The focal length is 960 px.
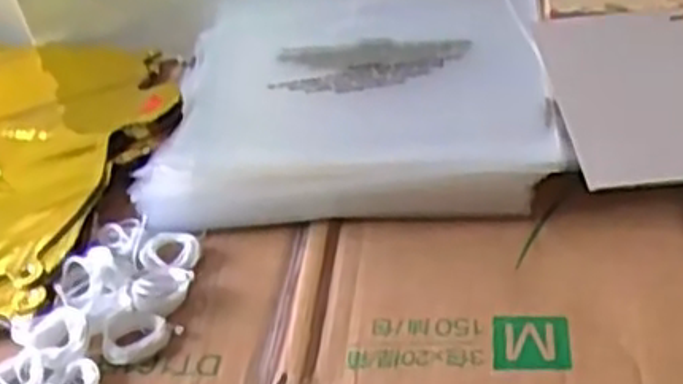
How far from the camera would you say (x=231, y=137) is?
0.528 m

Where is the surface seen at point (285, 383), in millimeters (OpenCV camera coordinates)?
(-25, 85, 423)

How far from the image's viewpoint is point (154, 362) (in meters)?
0.447

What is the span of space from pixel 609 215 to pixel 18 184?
0.334 metres

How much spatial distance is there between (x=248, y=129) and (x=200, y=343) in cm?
13.3

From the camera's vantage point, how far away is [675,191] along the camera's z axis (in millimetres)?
489

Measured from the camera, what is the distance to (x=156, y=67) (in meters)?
0.675

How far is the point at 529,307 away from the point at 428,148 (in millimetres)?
112

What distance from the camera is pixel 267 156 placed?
0.504 metres

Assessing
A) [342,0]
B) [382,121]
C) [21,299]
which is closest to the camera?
[21,299]

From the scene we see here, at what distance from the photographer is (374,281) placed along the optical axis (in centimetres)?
47.0

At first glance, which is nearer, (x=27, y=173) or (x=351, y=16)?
(x=27, y=173)

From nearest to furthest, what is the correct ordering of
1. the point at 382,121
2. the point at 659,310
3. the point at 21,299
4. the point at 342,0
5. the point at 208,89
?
the point at 659,310, the point at 21,299, the point at 382,121, the point at 208,89, the point at 342,0

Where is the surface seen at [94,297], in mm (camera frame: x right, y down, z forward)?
(-120, 51, 469)

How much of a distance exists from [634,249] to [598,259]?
0.020 meters

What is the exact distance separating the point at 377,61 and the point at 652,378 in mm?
272

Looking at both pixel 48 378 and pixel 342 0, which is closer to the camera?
pixel 48 378

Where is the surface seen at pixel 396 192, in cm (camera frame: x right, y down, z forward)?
(2.9, 0.0, 50.3)

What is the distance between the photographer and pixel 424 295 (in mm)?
455

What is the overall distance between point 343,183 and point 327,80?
96 mm

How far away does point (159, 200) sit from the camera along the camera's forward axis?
19.89 inches

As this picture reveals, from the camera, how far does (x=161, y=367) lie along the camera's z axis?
17.53 inches

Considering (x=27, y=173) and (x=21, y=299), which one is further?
(x=27, y=173)
